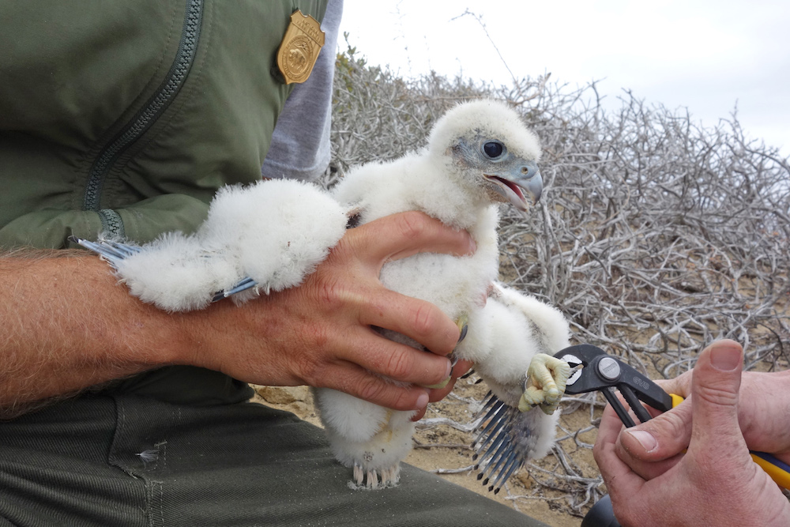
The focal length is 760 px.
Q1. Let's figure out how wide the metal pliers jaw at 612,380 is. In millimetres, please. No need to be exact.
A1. I'd estimate 23 mm.

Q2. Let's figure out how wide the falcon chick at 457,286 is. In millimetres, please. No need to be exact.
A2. I'd estimate 302 mm.

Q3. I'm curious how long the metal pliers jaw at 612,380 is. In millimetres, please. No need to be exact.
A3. It's 73 mm long.

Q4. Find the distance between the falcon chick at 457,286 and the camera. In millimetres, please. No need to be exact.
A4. Roughly 444 mm from the viewpoint.

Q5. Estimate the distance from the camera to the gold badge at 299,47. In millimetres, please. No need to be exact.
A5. 460 mm, roughly.

